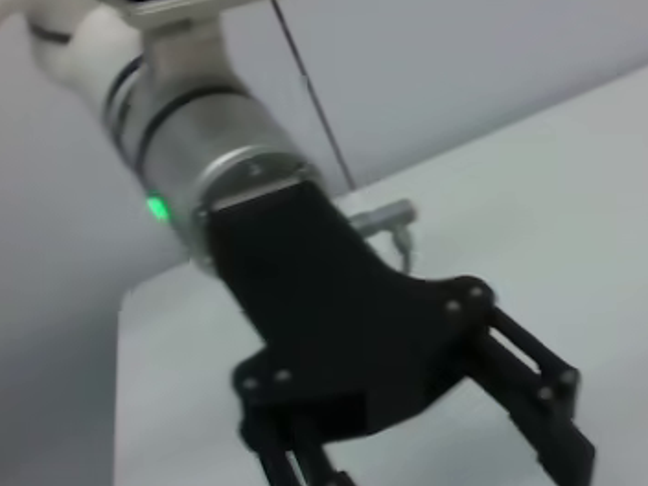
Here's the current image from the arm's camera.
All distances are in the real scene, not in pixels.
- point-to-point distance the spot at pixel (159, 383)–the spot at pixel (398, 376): 36.5 centimeters
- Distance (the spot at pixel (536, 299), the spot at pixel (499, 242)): 7.9 centimeters
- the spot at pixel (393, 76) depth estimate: 83.8 centimeters
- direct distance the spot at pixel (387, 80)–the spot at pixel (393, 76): 0.5 centimeters
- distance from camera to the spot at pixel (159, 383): 71.2 centimeters
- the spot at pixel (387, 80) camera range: 83.9 centimeters
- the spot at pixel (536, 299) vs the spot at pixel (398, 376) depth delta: 26.1 centimeters
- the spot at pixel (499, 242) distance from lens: 70.7 centimeters
